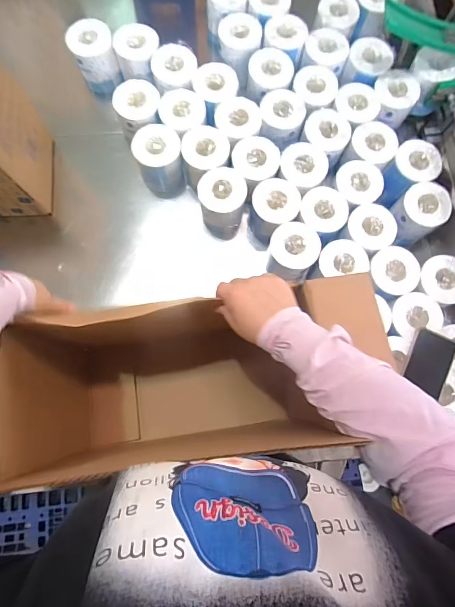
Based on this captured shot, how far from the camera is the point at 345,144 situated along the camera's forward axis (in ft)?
2.503

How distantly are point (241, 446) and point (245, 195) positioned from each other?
51.6 cm

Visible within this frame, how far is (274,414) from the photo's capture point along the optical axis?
723mm

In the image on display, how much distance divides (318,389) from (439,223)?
0.565m

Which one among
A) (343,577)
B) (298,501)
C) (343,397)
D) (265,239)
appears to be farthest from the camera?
(265,239)

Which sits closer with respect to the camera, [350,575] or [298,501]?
[350,575]

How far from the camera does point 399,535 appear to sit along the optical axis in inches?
9.44

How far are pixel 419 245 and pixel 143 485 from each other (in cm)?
83.0

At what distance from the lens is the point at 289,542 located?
0.215m

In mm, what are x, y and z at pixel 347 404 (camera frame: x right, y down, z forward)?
(122, 102, 361)

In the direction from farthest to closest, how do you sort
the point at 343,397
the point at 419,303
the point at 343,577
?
the point at 419,303 > the point at 343,397 > the point at 343,577

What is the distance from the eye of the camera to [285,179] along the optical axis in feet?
2.446

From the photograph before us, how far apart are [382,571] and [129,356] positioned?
616 mm

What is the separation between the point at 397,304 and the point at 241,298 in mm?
413

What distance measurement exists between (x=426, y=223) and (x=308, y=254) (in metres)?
0.259

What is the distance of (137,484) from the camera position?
244 millimetres

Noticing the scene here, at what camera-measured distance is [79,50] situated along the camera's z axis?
0.804 m

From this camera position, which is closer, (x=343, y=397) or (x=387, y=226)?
(x=343, y=397)

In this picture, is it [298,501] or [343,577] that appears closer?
[343,577]

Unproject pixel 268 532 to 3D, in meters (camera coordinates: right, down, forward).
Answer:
(0.024, 0.133, 0.208)

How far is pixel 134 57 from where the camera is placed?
80.4cm

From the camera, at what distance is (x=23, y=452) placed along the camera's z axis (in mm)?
482

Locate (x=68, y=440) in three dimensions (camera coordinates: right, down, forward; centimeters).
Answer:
(-28.1, 24.4, 63.5)
